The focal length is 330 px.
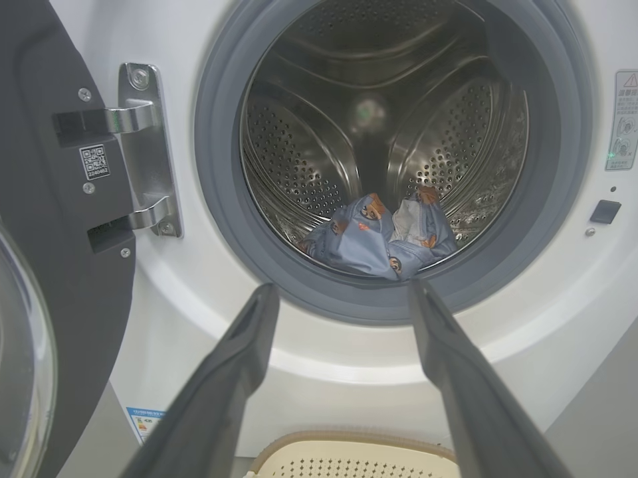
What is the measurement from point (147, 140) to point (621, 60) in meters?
0.344

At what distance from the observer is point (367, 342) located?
0.361m

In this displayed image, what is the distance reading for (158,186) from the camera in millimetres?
265

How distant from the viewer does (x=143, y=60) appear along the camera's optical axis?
222 millimetres

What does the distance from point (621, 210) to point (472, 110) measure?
0.985 ft

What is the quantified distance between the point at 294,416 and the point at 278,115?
0.431 metres

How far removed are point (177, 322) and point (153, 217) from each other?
0.393ft

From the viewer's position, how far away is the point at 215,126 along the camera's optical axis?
0.243 metres

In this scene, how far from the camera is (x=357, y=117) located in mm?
522

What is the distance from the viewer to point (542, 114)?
0.782ft

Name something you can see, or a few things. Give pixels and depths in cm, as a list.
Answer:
- metal hinge [143, 149]: 24.6 cm
- steel drum [327, 146]: 54.1 cm

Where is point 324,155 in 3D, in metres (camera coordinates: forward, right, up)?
(0.546, 0.010, 0.141)

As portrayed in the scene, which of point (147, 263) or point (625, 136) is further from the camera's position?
point (147, 263)

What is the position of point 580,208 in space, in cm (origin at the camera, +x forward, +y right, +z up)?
(25.9, 22.9, 2.7)

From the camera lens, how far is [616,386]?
1.989 ft

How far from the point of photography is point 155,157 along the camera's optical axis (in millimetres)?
253

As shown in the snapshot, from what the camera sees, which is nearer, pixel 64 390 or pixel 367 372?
pixel 64 390

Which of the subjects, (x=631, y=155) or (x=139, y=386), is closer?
(x=631, y=155)
